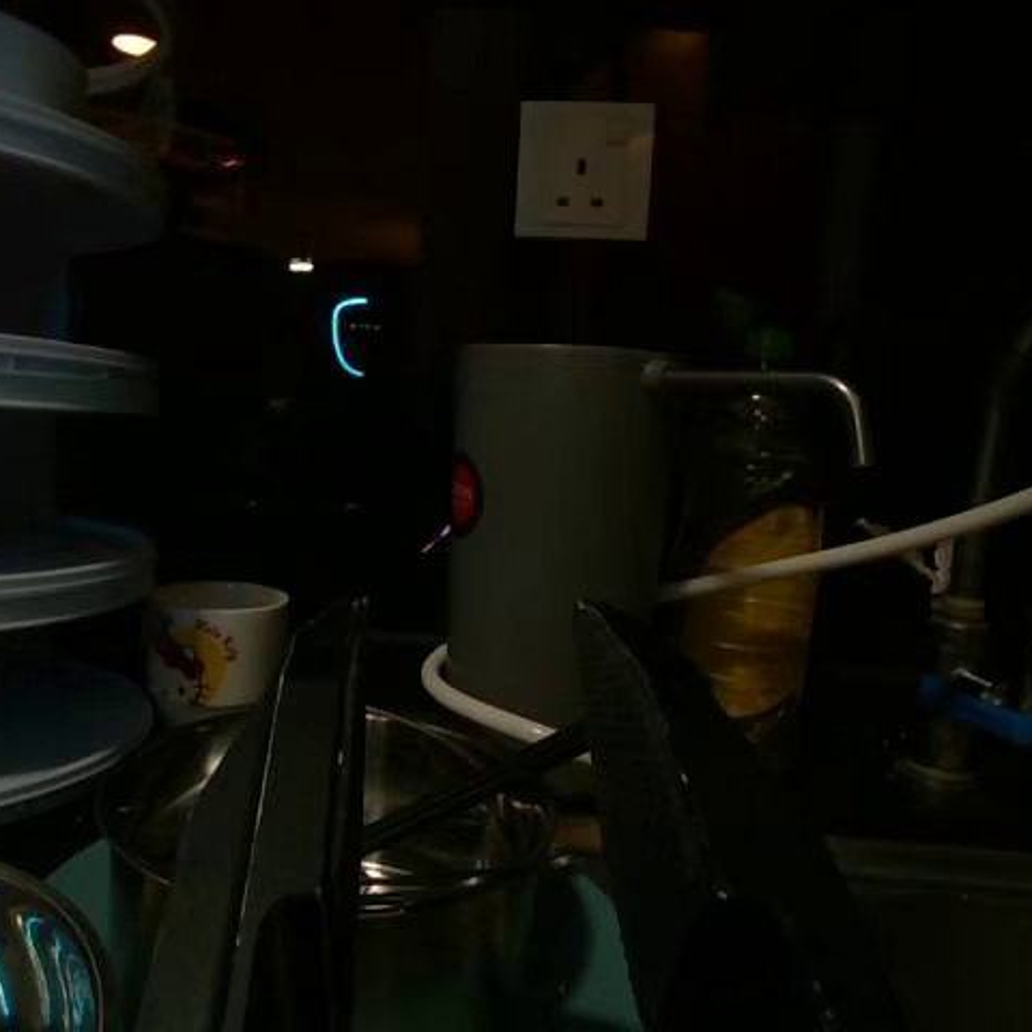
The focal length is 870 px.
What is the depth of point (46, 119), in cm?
38.2
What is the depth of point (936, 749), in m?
0.50
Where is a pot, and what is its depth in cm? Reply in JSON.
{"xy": [446, 901], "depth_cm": 23.6}
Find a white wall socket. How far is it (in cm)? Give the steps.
Position in the image: (583, 151)
Edge pixels: (581, 238), (586, 105)
Apparent size = sqrt((586 - 581)^2 + (238 - 105)^2) = 133 px
Actual size ≈ 8.2 cm
Distance = focal length * actual size / apparent size = 870 * 8.2 / 133 = 53.6 cm
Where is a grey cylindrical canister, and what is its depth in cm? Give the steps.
Position in the image: (560, 474)
Edge pixels: (456, 530), (660, 538)
Apparent size = sqrt((660 - 456)^2 + (538 - 530)^2) = 204 px
Actual size ≈ 11.0 cm
Distance = focal length * actual size / apparent size = 870 * 11.0 / 204 = 46.9 cm
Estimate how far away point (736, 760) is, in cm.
7.8
